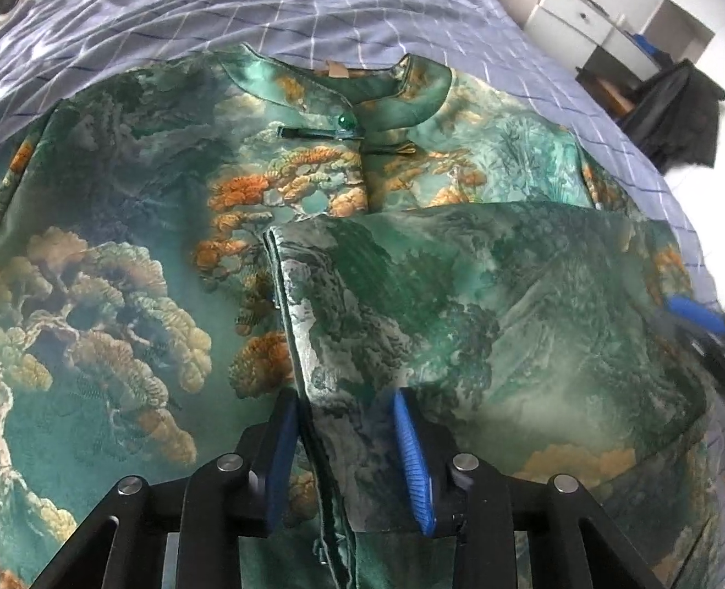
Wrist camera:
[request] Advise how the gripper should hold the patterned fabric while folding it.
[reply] Pinch the edge gently, without snagging it.
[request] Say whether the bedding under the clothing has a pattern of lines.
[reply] Yes, it does.
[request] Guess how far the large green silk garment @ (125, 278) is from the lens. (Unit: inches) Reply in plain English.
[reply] The large green silk garment @ (125, 278) sits about 4.2 inches away.
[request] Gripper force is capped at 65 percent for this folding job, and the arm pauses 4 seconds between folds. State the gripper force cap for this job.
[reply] The gripper force is capped at 65 percent.
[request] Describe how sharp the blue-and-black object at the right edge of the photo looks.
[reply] Blurry.
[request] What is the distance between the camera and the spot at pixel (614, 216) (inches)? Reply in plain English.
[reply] The spot at pixel (614, 216) sits about 6.8 inches away.
